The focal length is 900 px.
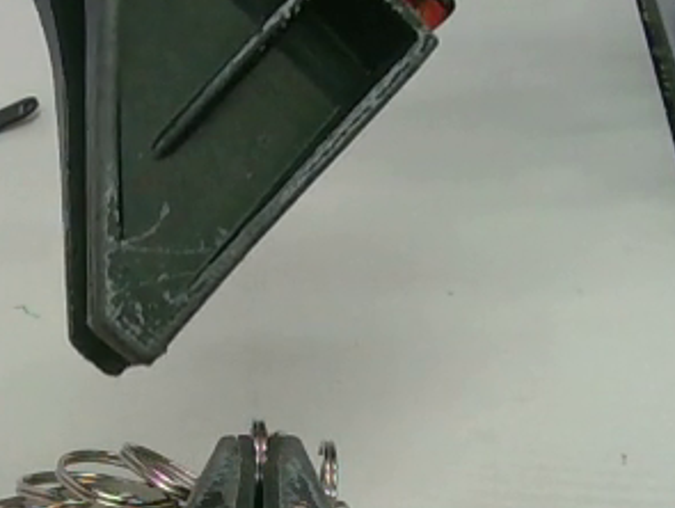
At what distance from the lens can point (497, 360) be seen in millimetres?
365

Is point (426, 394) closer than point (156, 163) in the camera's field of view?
No

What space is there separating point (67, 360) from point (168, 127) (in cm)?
26.1

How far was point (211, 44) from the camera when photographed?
16.6cm

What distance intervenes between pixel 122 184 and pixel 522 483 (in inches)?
8.59

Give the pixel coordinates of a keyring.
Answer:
(257, 440)

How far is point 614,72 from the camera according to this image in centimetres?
50.1

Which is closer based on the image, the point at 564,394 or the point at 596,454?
the point at 596,454

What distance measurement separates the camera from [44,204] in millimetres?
480

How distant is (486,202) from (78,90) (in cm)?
28.5

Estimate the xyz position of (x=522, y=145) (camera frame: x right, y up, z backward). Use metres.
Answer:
(0.093, 0.054, -0.466)

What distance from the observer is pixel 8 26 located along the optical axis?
64.3 cm

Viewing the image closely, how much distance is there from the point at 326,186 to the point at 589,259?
0.136m

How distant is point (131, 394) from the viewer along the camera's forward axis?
0.374 m

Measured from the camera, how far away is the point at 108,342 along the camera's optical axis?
15.1 cm

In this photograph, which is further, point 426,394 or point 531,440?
point 426,394

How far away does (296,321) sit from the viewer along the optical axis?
0.394m

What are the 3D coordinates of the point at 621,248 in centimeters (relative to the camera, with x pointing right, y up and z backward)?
(12.4, 0.2, -40.2)
